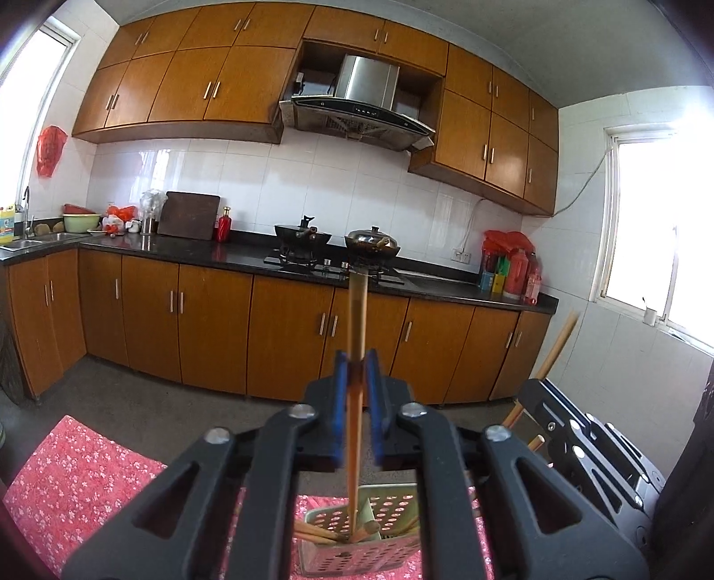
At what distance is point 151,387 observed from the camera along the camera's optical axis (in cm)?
112.9

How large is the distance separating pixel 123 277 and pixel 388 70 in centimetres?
185.1

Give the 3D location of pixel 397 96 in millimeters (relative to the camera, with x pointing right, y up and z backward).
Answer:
(289, 1365, -1555)

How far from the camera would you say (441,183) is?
1.758m

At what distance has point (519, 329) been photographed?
1497 millimetres

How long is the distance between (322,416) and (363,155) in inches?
70.82

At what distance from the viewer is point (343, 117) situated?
1220 millimetres

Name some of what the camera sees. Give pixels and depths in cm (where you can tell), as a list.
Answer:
- pale green perforated utensil holder [388, 508]: 21.5 cm
- kitchen counter [214, 254]: 119.5 cm
- wooden chopstick [357, 321]: 10.3 cm
- red floral tablecloth [85, 473]

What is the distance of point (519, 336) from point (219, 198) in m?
2.055

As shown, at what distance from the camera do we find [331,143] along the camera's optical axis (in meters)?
1.569

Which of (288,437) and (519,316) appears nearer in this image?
(288,437)

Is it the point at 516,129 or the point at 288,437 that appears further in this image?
the point at 516,129

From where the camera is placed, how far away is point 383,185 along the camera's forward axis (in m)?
1.694

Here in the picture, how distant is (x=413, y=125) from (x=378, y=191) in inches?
21.60

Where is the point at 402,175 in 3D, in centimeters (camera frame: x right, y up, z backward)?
(31.2, 77.5, -170.2)

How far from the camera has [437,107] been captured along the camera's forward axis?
1.313 metres

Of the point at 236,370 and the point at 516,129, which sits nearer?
the point at 236,370

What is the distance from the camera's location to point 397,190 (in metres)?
1.719
